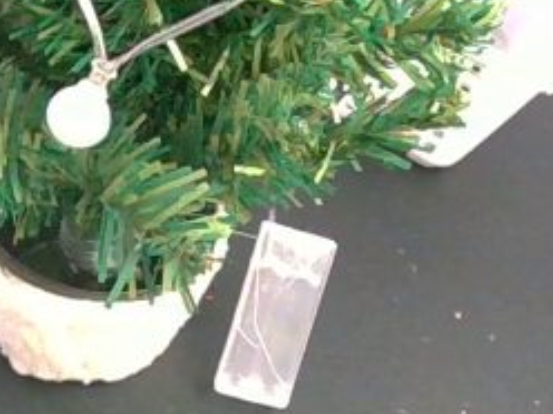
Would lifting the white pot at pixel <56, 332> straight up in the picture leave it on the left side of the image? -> yes
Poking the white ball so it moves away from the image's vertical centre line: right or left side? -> right
